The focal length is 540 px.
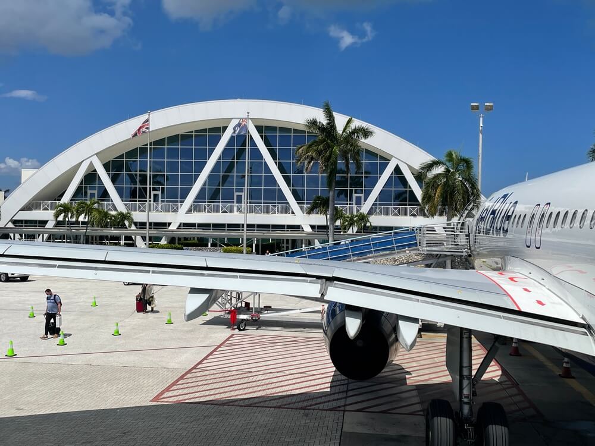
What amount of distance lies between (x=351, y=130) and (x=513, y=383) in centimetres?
2631

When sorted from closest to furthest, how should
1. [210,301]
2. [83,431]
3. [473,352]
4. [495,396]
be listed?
1. [210,301]
2. [83,431]
3. [495,396]
4. [473,352]

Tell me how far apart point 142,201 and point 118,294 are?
1183 inches

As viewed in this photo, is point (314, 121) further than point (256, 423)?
Yes

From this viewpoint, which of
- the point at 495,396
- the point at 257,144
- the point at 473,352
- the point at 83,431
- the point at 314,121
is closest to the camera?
the point at 83,431

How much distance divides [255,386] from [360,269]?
5.96 metres

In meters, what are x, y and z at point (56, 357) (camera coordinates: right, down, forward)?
(-6.50, 3.63, 14.48)

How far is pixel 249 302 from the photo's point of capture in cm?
2209

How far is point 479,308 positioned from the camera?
21.1 ft

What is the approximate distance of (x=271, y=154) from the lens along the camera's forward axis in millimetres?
55094

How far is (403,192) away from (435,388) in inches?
1707

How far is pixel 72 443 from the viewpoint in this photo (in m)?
8.66

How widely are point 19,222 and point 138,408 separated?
51950 mm

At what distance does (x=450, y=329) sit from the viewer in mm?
8141

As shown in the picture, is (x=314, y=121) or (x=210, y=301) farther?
(x=314, y=121)

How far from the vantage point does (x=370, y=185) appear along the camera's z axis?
54531 millimetres

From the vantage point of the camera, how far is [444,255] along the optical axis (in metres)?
19.5

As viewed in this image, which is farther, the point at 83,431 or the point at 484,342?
the point at 484,342

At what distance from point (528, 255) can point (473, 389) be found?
2.50 meters

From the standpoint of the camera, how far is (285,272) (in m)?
6.37

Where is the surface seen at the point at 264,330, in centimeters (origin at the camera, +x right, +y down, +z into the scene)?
(-114, 371, 1855)

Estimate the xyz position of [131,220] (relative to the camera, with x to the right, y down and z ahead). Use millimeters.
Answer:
(-16316, -263, 52719)

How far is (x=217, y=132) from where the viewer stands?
55.8 m
